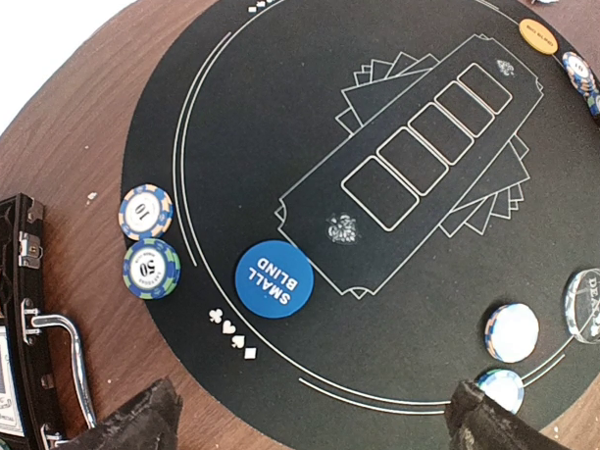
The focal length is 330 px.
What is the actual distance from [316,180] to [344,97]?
72 mm

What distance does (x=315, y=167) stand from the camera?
0.22 metres

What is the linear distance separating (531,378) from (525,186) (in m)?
0.15

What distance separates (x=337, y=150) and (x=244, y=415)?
0.617ft

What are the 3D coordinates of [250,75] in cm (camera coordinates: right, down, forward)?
(-4.0, -11.9, 24.3)

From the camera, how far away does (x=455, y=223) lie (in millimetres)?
209

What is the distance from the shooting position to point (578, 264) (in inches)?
7.77

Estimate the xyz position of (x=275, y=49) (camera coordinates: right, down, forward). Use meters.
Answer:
(-0.021, -0.146, 0.248)

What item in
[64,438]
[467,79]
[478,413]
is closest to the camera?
[478,413]

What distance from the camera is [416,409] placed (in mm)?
182

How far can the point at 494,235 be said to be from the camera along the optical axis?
0.21m

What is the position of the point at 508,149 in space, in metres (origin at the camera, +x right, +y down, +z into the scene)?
(0.164, -0.061, 0.221)

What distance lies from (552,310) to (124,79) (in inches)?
15.93

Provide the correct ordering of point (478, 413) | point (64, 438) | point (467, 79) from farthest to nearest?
1. point (467, 79)
2. point (64, 438)
3. point (478, 413)

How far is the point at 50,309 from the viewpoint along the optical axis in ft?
0.68

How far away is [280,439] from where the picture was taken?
18.1 centimetres

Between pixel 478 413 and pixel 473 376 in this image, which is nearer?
pixel 478 413

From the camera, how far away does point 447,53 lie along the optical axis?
0.801 feet

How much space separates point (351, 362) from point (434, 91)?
211 millimetres

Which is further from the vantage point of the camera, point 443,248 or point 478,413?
point 443,248

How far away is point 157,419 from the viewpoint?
3.08 inches

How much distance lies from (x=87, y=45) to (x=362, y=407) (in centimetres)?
41.8

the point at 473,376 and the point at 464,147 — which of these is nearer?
the point at 473,376
